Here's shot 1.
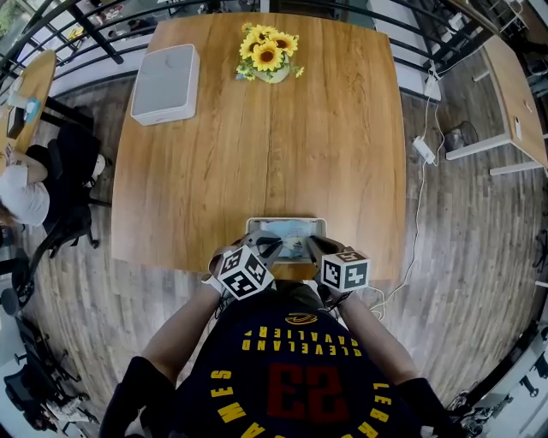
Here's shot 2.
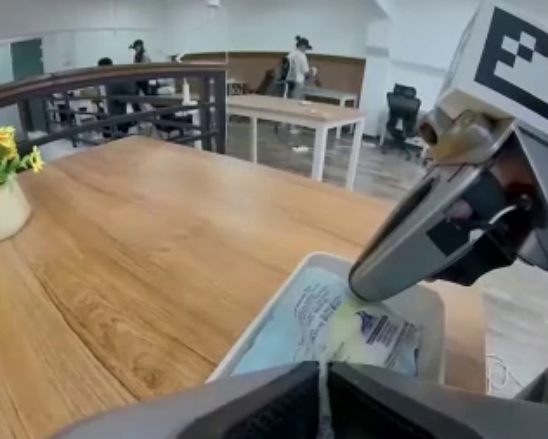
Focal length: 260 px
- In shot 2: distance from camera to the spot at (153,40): 17.6 ft
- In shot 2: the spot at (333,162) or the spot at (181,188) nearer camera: the spot at (181,188)
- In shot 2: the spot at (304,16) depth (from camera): 13.5 ft
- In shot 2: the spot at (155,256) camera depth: 1.0 ft
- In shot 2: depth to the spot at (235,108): 5.7 ft
